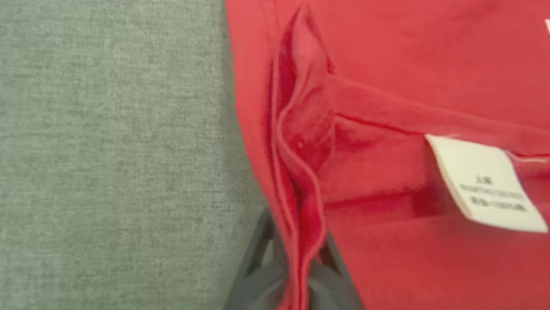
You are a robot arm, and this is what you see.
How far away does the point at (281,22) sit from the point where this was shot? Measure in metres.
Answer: Around 0.144 m.
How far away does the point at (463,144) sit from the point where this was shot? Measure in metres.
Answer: Around 0.132 m.
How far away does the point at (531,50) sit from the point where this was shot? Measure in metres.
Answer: Around 0.171 m.
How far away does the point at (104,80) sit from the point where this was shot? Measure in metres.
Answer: Around 0.126 m.
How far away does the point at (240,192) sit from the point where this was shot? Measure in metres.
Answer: Around 0.118 m.
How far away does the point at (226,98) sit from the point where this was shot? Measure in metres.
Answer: Around 0.131 m.
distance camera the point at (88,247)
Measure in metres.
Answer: Around 0.104 m.
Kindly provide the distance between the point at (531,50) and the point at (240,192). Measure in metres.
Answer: Around 0.144 m.
